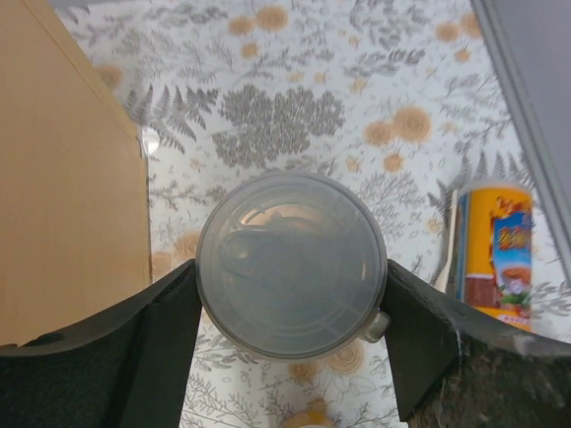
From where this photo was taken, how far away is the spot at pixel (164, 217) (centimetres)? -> approximately 41.1 cm
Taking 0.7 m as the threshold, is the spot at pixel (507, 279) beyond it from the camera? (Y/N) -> N
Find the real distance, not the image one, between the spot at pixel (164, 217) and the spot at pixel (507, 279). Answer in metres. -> approximately 0.335 m
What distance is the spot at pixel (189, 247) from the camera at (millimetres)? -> approximately 402 mm
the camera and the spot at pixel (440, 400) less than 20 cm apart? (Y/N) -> Y
